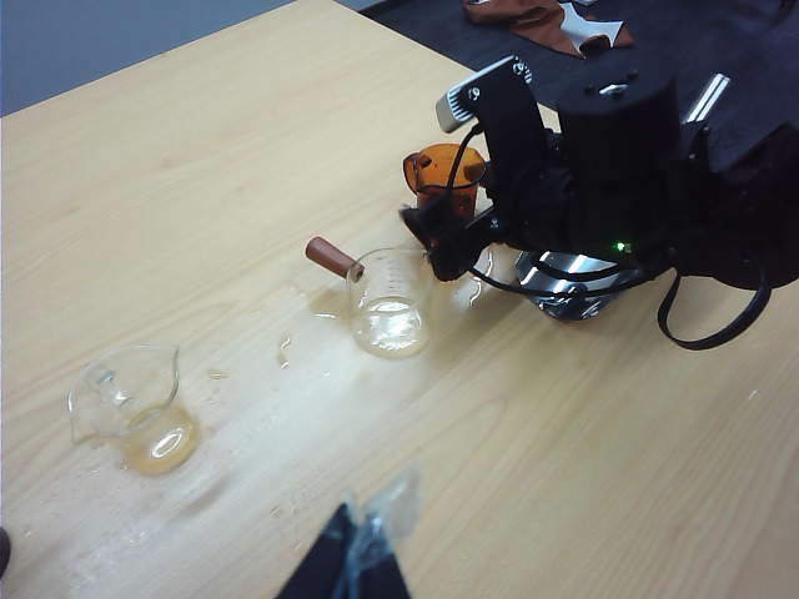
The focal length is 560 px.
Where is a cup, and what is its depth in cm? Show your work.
Position in the image: (390, 286)
Edges: (350, 303), (428, 303)
Size in the image = 428 − 350 = 78 px
Real size ≈ 6.1 cm
Distance = focal length × real size / size in the image = 560 × 6.1 / 78 = 43.8 cm
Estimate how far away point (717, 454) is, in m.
0.363
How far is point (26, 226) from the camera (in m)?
0.489
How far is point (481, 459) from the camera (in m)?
0.360
